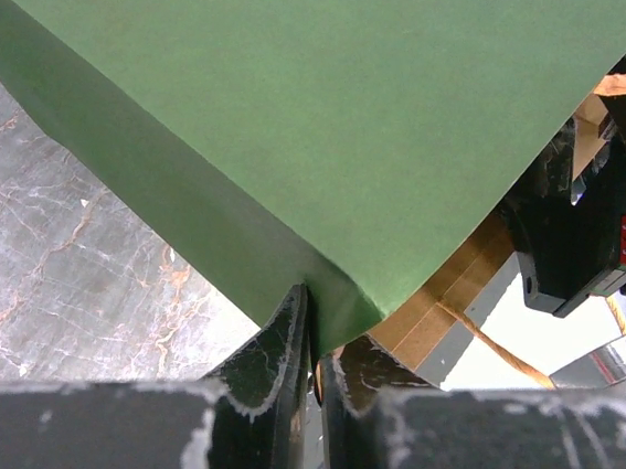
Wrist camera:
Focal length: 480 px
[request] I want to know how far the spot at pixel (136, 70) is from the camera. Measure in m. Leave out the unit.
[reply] 0.111
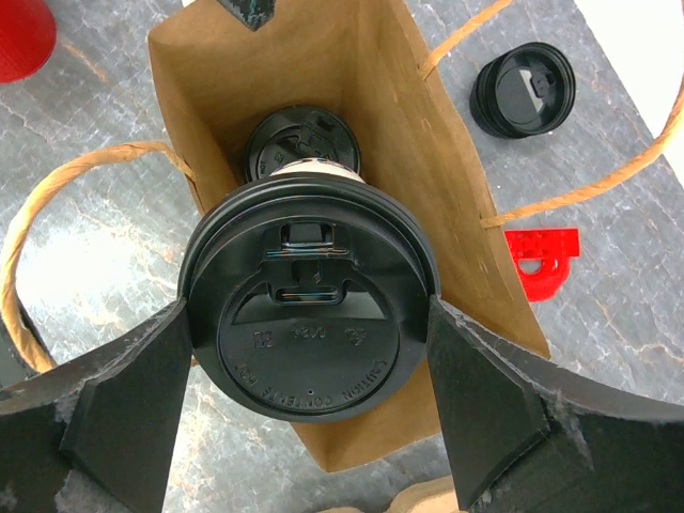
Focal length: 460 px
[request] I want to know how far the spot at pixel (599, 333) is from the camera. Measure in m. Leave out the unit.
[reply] 0.536
